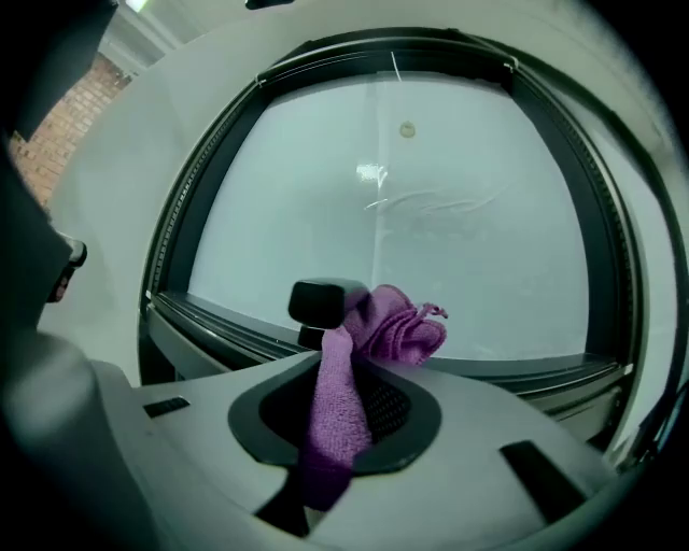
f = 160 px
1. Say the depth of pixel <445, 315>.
16.9 cm
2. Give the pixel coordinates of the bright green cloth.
This image doesn't seem to have a bright green cloth in it.
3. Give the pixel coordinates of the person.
I can't answer that: there isn't a person in the photo.
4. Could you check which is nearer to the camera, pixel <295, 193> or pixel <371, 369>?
pixel <371, 369>
